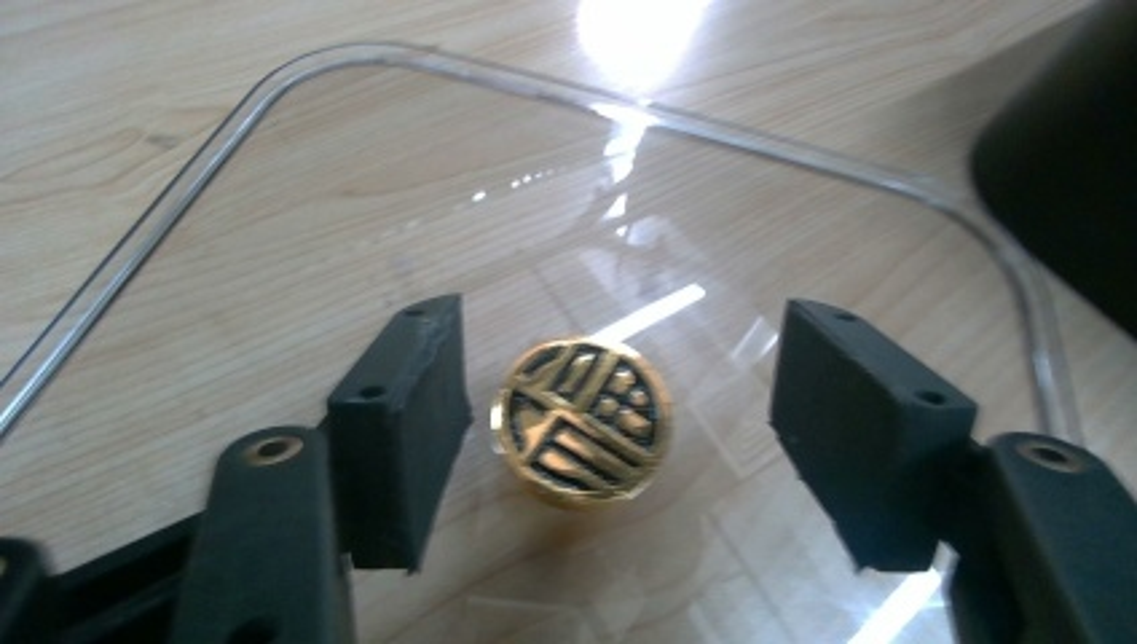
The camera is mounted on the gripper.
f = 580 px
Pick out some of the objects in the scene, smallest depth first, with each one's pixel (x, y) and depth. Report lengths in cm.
gold patterned button: [583, 422], 10.7 cm
black cylindrical object: [1057, 167], 17.1 cm
clear plastic tray: [355, 186], 17.2 cm

